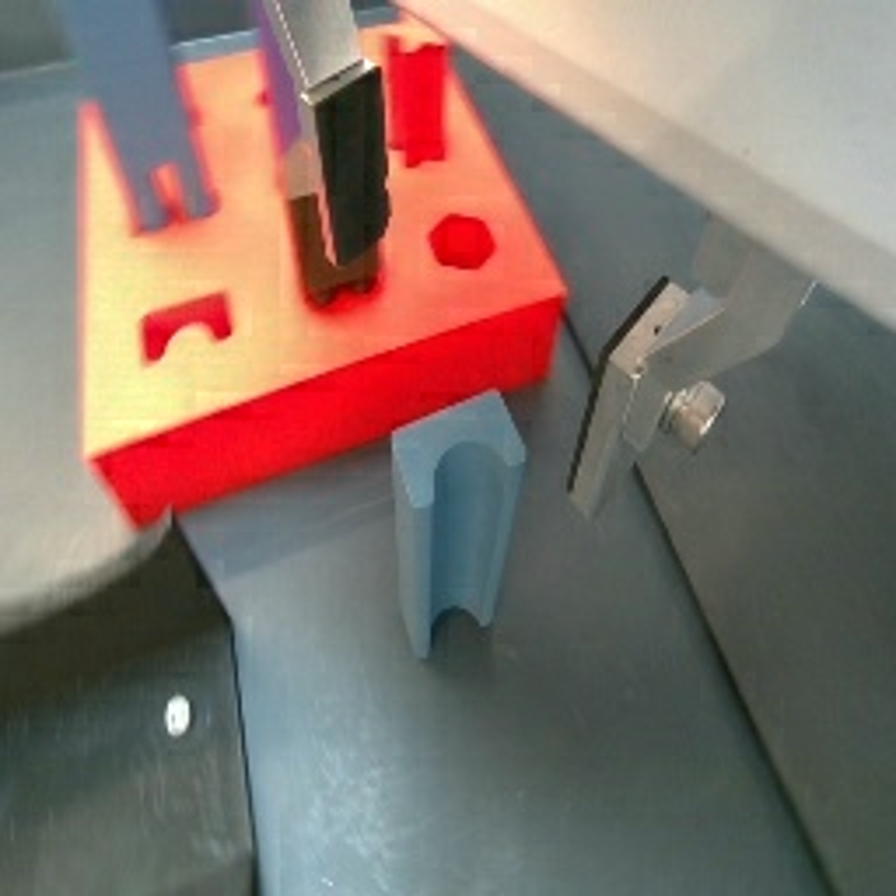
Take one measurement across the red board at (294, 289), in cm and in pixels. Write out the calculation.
Physical size ≈ 23.2 cm
Opposite edges: (210, 62), (353, 446)
Size in the image = √((353 - 210)² + (446 - 62)²) = 410 px
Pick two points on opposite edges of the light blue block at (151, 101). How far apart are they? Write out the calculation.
Physical size ≈ 3.4 cm
Opposite edges: (108, 116), (181, 91)
Size in the image = √((181 - 108)² + (116 - 91)²) = 77 px
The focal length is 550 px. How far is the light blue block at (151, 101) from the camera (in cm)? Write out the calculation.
Distance from the camera = focal length × physical size / size in the image = 550 × 3.4 / 77 = 24.3 cm
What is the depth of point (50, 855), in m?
0.202
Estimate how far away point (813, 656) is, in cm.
21.5
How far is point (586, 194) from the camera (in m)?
0.331
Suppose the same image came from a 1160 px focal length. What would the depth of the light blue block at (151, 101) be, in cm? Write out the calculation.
Distance from the camera = focal length × physical size / size in the image = 1160 × 3.4 / 77 = 51.2 cm
